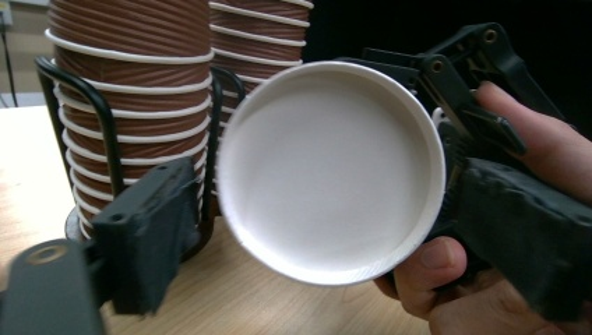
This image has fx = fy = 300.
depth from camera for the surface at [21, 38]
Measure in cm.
Maybe 120.0 cm.

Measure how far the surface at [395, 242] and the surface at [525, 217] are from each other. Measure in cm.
Roughly 3.5 cm.

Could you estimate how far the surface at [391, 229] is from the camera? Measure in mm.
The surface at [391, 229] sits about 94 mm away.

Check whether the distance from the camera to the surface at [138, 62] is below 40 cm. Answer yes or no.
yes

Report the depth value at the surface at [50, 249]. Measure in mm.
62 mm, roughly.

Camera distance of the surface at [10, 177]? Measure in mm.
That's 271 mm.

